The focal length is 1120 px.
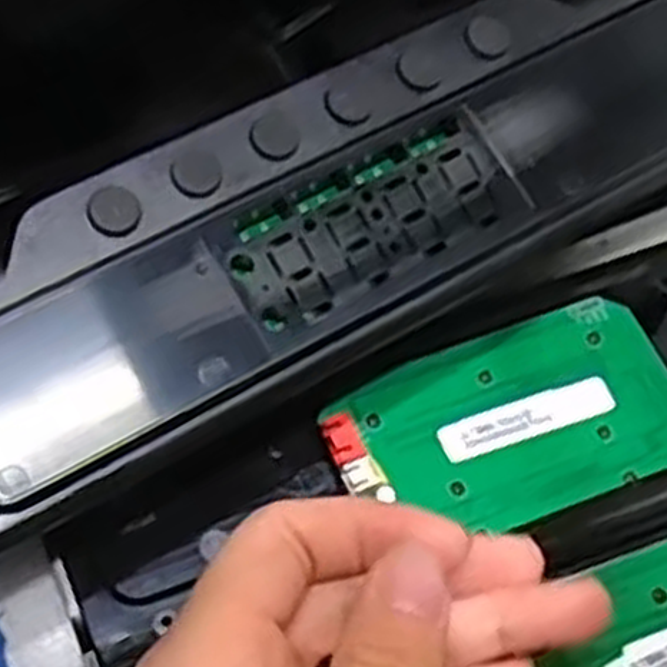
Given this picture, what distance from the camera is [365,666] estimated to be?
201 mm

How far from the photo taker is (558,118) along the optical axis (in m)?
0.29

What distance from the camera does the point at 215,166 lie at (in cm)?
26.5

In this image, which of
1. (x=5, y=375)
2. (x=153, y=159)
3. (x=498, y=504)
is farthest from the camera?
(x=498, y=504)

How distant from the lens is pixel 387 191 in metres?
0.27

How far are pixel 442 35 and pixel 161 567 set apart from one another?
153 mm

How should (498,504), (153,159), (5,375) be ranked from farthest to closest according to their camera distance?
(498,504)
(153,159)
(5,375)

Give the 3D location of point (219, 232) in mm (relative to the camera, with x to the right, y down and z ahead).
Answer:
(-26, -23, 259)

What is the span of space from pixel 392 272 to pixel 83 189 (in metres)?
0.07

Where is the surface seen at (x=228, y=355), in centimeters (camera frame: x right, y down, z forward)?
(-2.4, 0.5, 25.1)

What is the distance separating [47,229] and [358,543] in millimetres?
98

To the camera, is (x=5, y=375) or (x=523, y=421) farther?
(x=523, y=421)

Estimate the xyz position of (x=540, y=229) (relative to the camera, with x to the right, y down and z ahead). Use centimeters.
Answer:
(5.1, -2.5, 28.4)

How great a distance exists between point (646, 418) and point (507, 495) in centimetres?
4.6

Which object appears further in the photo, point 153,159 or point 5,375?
point 153,159

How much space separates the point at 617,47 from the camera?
0.996ft

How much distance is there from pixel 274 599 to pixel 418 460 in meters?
0.09

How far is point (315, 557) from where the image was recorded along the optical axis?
227mm

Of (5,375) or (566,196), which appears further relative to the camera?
(566,196)

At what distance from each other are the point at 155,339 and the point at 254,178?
0.05 meters

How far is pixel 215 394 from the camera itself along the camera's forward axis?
24.9 cm

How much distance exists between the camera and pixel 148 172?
0.26 m

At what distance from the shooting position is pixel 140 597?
0.27 metres
